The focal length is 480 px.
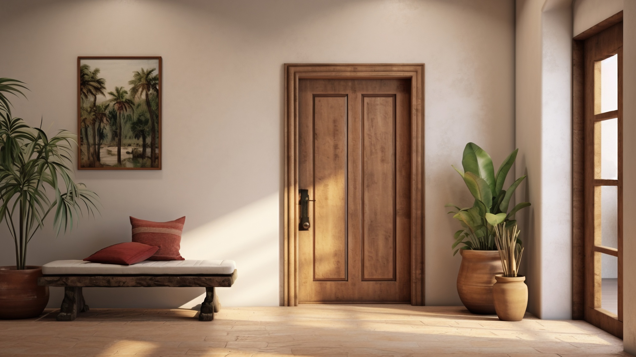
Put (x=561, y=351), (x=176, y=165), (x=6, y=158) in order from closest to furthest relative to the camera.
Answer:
(x=561, y=351), (x=6, y=158), (x=176, y=165)

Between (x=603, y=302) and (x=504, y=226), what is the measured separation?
3.14 ft

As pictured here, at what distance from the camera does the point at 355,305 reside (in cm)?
464

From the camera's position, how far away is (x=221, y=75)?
461 centimetres

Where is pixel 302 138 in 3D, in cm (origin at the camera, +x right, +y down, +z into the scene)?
(-16, -40, 475)

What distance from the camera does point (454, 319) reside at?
409cm

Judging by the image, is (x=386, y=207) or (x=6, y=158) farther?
(x=386, y=207)

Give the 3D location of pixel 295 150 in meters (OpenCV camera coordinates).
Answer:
(-0.22, -0.27, 4.61)

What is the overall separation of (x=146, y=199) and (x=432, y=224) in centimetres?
276

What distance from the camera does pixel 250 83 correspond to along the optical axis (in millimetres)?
4621

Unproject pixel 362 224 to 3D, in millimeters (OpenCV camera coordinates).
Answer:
(441, 462, 4770)

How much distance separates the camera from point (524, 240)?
452 centimetres

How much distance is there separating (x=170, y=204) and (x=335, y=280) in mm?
1759

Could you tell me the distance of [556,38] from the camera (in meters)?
4.16

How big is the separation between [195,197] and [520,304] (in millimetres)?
3042

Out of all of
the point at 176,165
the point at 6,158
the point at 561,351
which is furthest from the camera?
the point at 176,165

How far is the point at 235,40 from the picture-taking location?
461 centimetres

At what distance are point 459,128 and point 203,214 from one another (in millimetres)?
2611

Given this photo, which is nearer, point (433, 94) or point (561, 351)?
point (561, 351)

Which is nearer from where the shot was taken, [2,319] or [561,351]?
[561,351]

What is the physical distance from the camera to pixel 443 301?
4.64 m

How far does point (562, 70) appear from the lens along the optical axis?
13.6 ft

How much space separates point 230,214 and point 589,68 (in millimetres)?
3436
